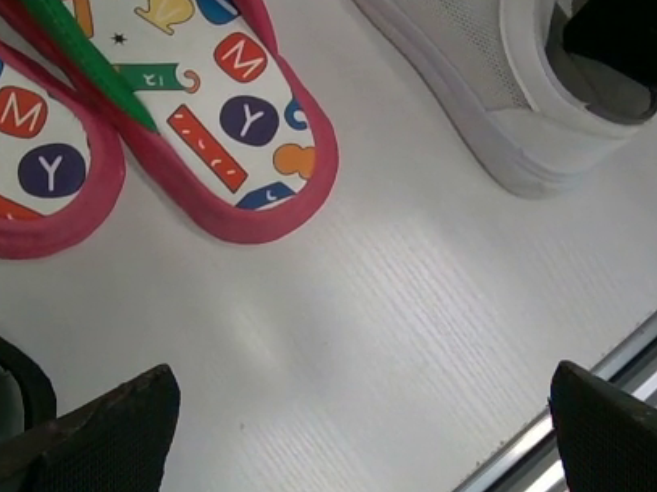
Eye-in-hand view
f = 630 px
to avoid bumping into the shoe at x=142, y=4, should the gripper go left or right?
right
Would the gripper's fingertips pass the shoe on a forward move of 40 cm? True or false?
true
